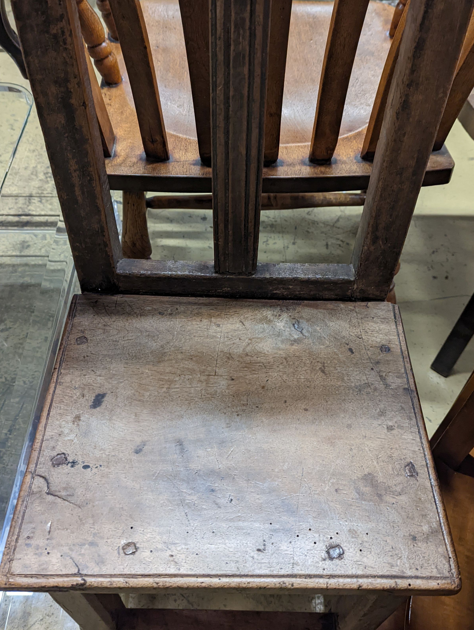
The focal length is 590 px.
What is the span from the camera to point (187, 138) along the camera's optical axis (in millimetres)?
1080

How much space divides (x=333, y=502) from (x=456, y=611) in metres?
0.36

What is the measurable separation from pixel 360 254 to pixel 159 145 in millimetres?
410

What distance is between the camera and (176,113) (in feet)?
3.70

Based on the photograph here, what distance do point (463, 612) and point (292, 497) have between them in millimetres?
396

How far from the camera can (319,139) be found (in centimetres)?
98

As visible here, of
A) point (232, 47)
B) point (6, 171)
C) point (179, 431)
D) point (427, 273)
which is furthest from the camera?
point (427, 273)

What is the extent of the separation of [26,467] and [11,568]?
0.13 metres

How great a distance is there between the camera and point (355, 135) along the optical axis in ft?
3.57

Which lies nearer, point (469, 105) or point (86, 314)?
point (86, 314)

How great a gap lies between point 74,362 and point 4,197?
0.67m

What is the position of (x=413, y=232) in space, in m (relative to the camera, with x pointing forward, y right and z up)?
(1.73, 0.52, 0.25)

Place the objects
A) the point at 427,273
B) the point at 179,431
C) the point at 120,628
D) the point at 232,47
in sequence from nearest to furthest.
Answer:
the point at 232,47 → the point at 179,431 → the point at 120,628 → the point at 427,273

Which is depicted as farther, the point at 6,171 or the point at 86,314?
the point at 6,171

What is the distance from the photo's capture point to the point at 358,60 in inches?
48.5

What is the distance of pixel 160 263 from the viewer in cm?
88

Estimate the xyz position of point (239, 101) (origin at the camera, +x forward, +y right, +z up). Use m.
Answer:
(0.66, 0.00, 0.24)

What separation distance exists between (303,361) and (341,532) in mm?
232

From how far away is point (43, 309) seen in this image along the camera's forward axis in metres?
1.29

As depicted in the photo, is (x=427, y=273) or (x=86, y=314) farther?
(x=427, y=273)

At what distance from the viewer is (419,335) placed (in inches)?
59.7

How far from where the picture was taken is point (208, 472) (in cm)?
72

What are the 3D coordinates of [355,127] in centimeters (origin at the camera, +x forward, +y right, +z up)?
(110, 23, 36)
